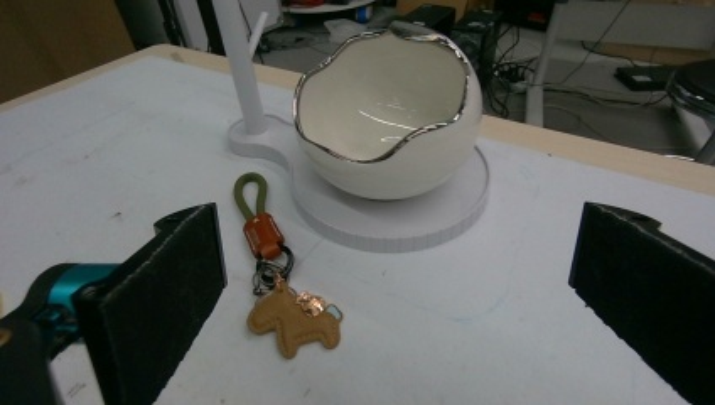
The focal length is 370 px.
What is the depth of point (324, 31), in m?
2.600
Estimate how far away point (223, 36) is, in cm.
30.5
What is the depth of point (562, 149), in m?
0.365
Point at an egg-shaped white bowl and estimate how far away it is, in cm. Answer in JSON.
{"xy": [388, 98], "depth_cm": 30.7}
